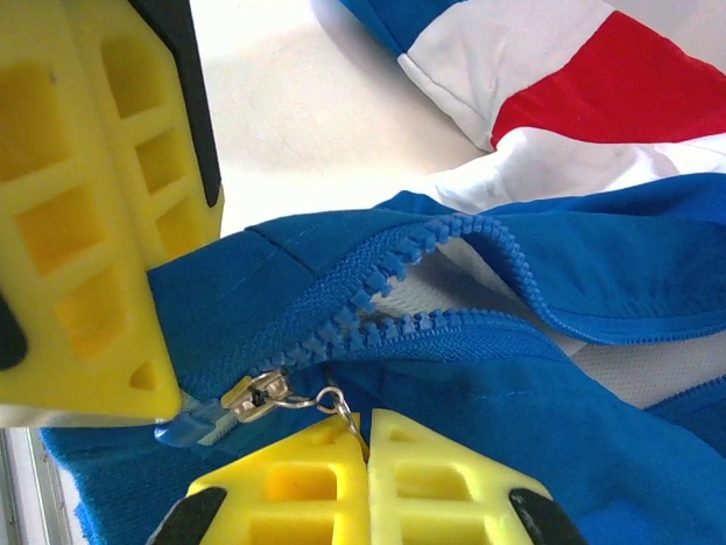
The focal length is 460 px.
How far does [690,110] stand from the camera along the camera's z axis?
28.9 centimetres

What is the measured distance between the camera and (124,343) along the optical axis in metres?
0.063

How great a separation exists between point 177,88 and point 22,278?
0.129 feet

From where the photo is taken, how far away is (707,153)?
0.794ft

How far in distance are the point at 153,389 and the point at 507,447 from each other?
0.101 m

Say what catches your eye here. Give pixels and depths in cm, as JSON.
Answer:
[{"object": "metal slider", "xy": [255, 395], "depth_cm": 8.2}]

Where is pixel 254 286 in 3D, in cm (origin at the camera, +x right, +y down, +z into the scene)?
(-1.9, 0.2, 8.1)

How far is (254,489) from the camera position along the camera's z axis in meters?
0.063

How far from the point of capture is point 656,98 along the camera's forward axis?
0.958 ft

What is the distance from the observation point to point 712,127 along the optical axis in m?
0.282

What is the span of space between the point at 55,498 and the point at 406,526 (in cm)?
19.6

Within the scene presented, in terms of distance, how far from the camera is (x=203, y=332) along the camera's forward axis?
0.077m

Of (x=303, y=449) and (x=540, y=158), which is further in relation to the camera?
(x=540, y=158)

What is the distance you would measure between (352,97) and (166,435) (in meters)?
0.250

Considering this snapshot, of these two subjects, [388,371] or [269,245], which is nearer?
[269,245]

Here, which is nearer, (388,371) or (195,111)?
(195,111)

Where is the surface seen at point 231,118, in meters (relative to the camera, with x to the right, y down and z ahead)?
(-0.079, -0.092, 0.274)

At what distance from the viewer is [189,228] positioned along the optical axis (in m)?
0.081
